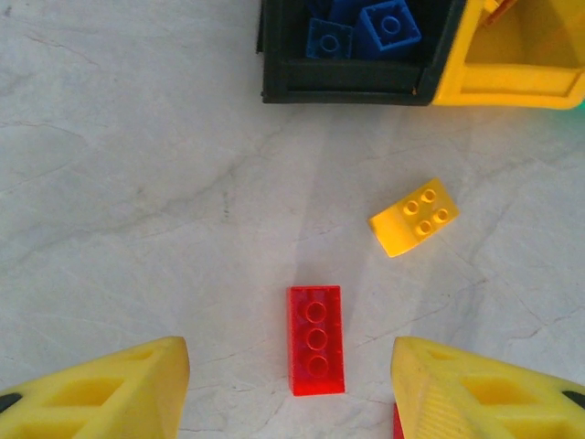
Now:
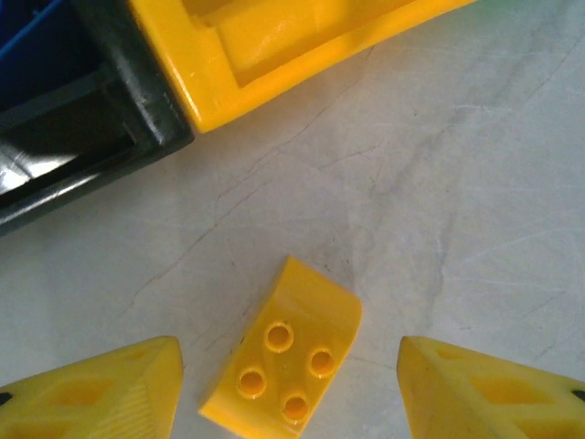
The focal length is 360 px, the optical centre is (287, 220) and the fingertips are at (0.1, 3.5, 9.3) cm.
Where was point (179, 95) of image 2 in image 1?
[440, 84]
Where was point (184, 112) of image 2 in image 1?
[437, 91]
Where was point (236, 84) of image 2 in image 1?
[460, 91]
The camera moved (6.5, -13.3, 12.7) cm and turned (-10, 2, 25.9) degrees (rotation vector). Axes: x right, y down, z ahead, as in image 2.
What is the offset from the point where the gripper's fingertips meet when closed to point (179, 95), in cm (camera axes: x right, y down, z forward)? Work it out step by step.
In image 1: (440, 84)
Lens distortion: small
Without the rotation = (440, 84) rotated by (10, -2, -25.9) degrees = (345, -47)
Disparity in x = 345 - 179 = 166 px
Pixels from centre = 345 - 287 = 58 px
Depth = (focal length * move right - pixels from centre * move ahead) / disparity = (360 * 6.5 - 58 * 12.7) / 166 = (2340 - 736.6) / 166 = 1603.4 / 166 = 9.7 cm
Right of the camera = (x - centre x) * depth / focal length = (179 - 287) * 9.7 / 360 = -2.9 cm
Down from the camera = (y - centre y) * depth / focal length = (95 - 220) * 9.7 / 360 = -3.4 cm
From the fingertips = (right, down, depth) - fingertips = (-2.9, -3.4, 9.7) - (0.1, 3.5, 9.3) = (-3.0, -6.9, 0.4) cm
Would the fingertips close on that exact spot? no
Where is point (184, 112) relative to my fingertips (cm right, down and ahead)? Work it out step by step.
In image 1: (437, 91)
Lens distortion: small
Without the rotation = (437, 91) rotated by (10, -2, -25.9) degrees = (345, -38)
Disparity in x = 345 - 184 = 161 px
Pixels from centre = 345 - 287 = 58 px
Depth = (focal length * move right - pixels from centre * move ahead) / disparity = (360 * 6.5 - 58 * 12.7) / 161 = (2340 - 736.6) / 161 = 1603.4 / 161 = 10.0 cm
Right of the camera = (x - centre x) * depth / focal length = (184 - 287) * 10.0 / 360 = -2.9 cm
Down from the camera = (y - centre y) * depth / focal length = (112 - 220) * 10.0 / 360 = -3.0 cm
From the fingertips = (right, down, depth) - fingertips = (-2.9, -3.0, 10.0) - (0.1, 3.5, 9.3) = (-3.0, -6.5, 0.7) cm
Would the fingertips close on that exact spot? no
